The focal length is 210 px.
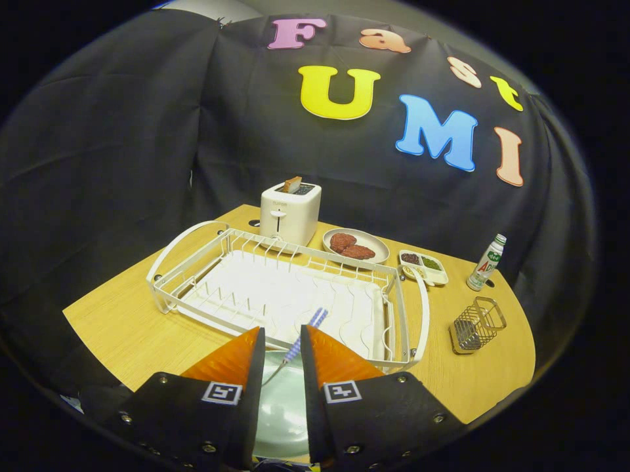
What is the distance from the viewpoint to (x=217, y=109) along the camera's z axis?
719 mm

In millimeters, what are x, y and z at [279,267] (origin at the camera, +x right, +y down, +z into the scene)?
(-77, 81, 466)

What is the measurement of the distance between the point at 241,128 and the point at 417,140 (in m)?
0.704

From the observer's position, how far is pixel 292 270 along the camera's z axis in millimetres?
465

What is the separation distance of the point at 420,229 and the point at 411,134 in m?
0.436

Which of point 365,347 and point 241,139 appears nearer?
point 365,347

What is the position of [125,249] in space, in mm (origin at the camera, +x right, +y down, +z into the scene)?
(-749, 52, 608)

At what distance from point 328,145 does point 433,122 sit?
0.456 metres

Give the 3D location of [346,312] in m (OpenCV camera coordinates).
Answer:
(0.059, 0.156, 0.361)

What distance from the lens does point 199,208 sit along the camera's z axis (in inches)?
36.36

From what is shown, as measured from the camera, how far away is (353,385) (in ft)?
0.206

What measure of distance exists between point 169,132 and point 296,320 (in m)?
0.910

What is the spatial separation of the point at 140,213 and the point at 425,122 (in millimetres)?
1201

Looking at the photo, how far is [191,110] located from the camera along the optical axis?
0.672m

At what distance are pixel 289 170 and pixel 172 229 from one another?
610mm

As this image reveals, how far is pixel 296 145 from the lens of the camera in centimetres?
76.6

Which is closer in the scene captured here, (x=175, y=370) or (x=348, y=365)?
(x=348, y=365)

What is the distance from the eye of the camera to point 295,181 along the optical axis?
1.922 feet

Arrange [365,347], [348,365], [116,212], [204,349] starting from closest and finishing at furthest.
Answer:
[348,365]
[204,349]
[365,347]
[116,212]

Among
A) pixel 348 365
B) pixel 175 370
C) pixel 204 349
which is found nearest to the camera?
pixel 348 365

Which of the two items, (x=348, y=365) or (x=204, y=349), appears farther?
(x=204, y=349)

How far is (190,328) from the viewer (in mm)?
260

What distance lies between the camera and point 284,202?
1.552 feet
